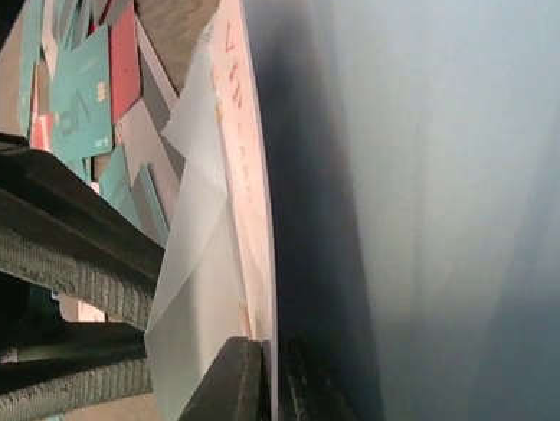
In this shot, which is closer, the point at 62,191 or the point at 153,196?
the point at 62,191

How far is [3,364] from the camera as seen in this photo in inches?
5.70

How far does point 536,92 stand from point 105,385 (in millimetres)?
112

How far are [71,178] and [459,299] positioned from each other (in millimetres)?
115

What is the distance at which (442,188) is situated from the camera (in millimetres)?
83

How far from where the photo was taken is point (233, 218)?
11.3 cm

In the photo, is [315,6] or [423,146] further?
[315,6]

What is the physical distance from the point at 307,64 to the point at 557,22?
0.171 ft

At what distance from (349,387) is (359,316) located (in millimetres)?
15

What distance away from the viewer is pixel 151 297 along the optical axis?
12.9 cm

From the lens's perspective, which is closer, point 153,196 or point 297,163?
point 297,163

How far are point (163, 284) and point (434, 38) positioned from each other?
0.271 ft

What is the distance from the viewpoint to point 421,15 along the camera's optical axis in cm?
8.5

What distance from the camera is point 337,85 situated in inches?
4.07

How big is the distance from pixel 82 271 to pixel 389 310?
69mm

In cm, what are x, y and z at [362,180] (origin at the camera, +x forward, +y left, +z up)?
(9.9, -1.4, 0.5)

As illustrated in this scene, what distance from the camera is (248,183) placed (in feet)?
0.33

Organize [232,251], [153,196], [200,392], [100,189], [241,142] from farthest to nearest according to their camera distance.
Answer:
[100,189], [153,196], [232,251], [241,142], [200,392]

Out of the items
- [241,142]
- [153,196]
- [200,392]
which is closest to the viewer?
[200,392]

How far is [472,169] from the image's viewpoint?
0.257 ft

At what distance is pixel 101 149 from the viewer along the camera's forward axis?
0.24 m

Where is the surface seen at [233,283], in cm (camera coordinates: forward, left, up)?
(11.8, 1.0, -1.5)

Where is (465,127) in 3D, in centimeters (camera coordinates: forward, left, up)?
(7.9, -2.6, 1.2)
